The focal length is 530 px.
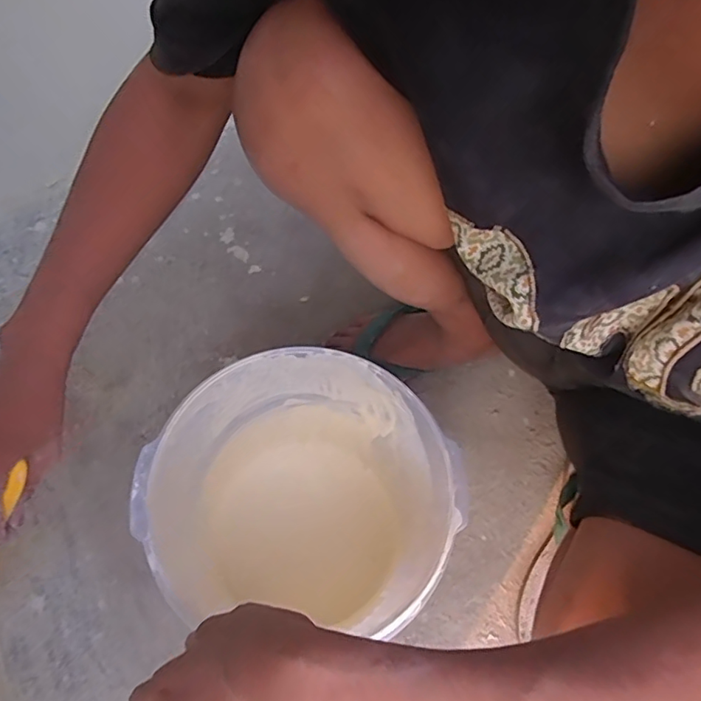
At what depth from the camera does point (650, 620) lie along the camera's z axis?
7.25 inches

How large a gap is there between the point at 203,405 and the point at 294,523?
7.78 inches

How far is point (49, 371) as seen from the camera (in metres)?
0.370

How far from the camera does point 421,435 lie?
41.7 centimetres

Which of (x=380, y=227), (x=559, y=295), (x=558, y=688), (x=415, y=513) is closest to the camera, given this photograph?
(x=558, y=688)

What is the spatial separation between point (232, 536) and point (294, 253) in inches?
14.45

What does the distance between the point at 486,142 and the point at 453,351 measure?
0.353 m

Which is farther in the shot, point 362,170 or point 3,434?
point 3,434

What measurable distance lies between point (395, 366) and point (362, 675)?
0.429 m

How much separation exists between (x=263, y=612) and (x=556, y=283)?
0.192 meters

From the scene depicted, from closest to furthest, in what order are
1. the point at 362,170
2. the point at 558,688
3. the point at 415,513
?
the point at 558,688 → the point at 362,170 → the point at 415,513

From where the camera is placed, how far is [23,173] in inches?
27.48

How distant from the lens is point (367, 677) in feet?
0.532

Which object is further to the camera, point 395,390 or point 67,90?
point 67,90

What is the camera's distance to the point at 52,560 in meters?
0.513

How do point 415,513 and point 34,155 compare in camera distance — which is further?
point 34,155

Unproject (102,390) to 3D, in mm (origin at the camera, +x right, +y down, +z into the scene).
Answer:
(-282, 46, 603)

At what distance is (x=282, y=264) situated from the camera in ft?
2.307

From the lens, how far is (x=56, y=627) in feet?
1.591

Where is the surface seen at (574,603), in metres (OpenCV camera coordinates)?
(0.106, 0.120, 0.252)

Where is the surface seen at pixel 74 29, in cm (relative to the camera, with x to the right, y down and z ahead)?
(-33.7, -39.2, 65.0)

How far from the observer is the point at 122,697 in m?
0.464

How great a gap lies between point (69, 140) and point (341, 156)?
0.609m
